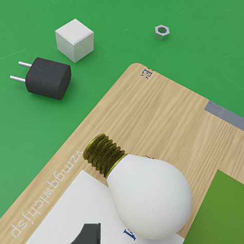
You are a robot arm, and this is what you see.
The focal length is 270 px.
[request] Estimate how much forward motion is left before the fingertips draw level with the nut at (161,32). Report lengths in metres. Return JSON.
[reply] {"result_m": 0.179}
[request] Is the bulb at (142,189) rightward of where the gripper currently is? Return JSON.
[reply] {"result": false}
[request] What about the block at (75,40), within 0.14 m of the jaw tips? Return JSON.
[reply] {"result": false}
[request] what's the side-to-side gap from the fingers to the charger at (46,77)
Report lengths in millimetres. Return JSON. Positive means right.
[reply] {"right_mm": -96}
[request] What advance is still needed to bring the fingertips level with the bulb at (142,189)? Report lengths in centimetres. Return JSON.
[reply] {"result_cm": 3.0}
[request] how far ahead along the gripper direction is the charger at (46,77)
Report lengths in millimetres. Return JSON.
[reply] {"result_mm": 107}
